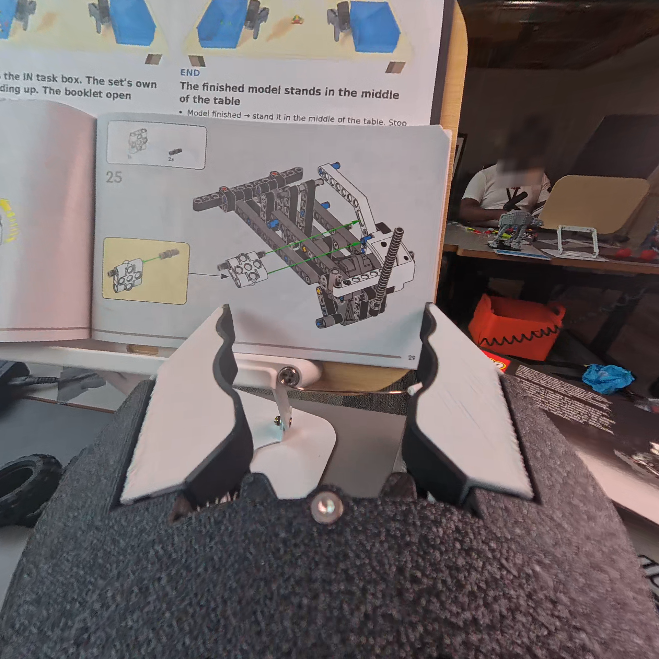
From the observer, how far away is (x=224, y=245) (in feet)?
0.501

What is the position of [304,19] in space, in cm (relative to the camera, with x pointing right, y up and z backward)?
(-1.3, 16.4, -14.6)

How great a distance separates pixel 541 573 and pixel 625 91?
4.343 meters

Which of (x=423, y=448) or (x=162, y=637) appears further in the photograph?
(x=423, y=448)

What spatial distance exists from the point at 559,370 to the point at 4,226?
2152 mm

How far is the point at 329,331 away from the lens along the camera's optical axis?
15.3 cm

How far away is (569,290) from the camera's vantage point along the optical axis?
1.764 metres

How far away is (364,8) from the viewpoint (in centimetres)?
14.4

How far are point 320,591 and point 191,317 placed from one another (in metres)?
0.144

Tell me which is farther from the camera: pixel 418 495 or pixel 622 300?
pixel 622 300

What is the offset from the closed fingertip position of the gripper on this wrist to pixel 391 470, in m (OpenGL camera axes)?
(0.063, -0.157, -0.127)

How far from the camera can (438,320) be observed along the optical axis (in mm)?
115

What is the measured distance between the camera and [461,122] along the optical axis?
279.1 cm

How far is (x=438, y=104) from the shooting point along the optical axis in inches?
5.71

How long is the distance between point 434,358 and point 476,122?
3.692m

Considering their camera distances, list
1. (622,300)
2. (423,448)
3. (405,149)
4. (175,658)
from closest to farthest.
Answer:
(175,658), (423,448), (405,149), (622,300)

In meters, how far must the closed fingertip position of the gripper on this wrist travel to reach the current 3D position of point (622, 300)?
2.078

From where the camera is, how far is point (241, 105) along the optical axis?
0.152 metres

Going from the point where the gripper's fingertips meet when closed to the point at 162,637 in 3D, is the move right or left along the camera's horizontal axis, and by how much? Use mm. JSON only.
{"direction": "left", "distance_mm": 23}

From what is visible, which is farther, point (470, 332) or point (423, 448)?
point (470, 332)

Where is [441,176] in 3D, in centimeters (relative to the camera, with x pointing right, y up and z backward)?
(5.8, 7.9, -14.3)

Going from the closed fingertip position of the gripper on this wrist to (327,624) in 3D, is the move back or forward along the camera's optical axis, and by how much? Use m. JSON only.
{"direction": "back", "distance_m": 0.114}

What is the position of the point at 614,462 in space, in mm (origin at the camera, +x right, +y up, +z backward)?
(139, -65, -135)

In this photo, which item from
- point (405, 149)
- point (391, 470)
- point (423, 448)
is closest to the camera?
point (423, 448)

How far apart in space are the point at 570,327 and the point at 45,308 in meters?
2.617

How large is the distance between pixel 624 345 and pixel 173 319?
2.706 metres

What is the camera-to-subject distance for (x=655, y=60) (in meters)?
2.450
